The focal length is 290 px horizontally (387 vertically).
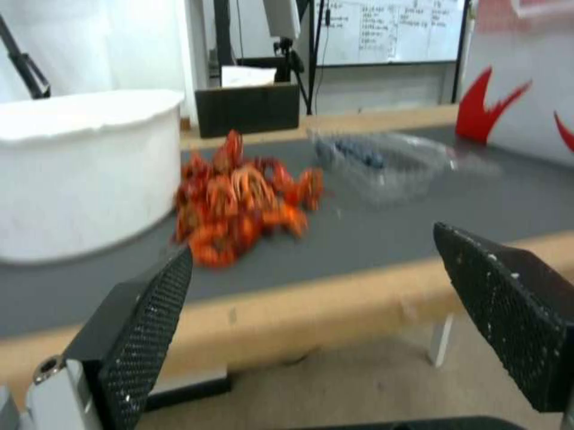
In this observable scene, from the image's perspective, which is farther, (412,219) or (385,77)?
(385,77)

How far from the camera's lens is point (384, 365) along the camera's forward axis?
1.176 metres

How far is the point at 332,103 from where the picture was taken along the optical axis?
284.7 centimetres

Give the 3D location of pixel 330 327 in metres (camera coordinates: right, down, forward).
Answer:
(0.034, 0.065, 0.228)

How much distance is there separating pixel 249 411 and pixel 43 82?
0.928 m

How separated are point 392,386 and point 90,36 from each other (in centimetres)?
124.0

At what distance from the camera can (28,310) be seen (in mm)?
241

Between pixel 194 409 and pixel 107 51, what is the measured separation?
89.3cm

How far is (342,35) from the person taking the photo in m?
2.407

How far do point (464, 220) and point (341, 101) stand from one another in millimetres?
2672

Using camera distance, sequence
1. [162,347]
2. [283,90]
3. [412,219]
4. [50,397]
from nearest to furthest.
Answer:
[50,397] → [162,347] → [412,219] → [283,90]

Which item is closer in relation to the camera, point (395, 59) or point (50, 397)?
point (50, 397)

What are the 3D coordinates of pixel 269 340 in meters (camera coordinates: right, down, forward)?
(-0.013, 0.069, 0.219)

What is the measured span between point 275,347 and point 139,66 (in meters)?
0.619

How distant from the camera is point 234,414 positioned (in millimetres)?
1029

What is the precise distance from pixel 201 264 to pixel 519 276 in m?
0.241

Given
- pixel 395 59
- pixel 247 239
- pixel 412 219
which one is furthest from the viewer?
pixel 395 59

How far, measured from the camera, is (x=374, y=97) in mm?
2932

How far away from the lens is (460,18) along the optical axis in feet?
8.573

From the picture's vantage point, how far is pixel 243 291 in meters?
0.247

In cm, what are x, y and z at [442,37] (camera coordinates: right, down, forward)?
(142.1, -124.0, 263.1)

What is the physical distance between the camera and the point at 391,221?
347 millimetres

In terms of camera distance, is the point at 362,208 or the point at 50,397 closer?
the point at 50,397
